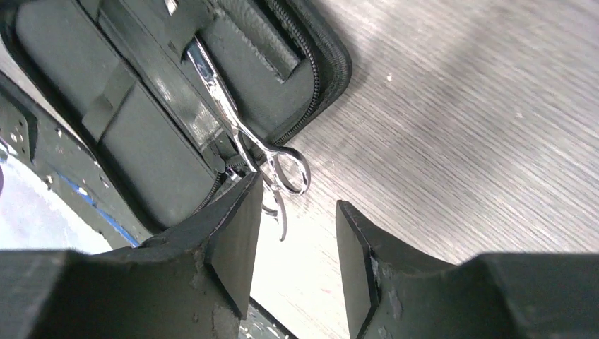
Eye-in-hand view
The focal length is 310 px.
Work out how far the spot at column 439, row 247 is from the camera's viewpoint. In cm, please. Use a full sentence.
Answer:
In this image, the depth of the spot at column 439, row 247 is roughly 16.6 centimeters.
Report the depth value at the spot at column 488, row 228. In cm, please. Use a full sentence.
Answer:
Seen from the camera, the spot at column 488, row 228 lies at a depth of 15.0 centimeters.
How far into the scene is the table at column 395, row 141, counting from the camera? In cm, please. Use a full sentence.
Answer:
Measured from the camera, the table at column 395, row 141 is 15.4 centimeters away.
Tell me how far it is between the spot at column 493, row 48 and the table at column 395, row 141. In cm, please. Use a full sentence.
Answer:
In the real scene, the spot at column 493, row 48 and the table at column 395, row 141 are separated by 5.6 centimeters, point to point.
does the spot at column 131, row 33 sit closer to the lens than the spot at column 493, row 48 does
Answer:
no
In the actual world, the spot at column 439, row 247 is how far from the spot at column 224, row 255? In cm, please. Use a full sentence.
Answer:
Taking depth into account, the spot at column 439, row 247 and the spot at column 224, row 255 are 12.8 centimeters apart.
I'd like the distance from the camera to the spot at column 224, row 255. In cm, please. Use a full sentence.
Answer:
The spot at column 224, row 255 is at a depth of 8.5 centimeters.
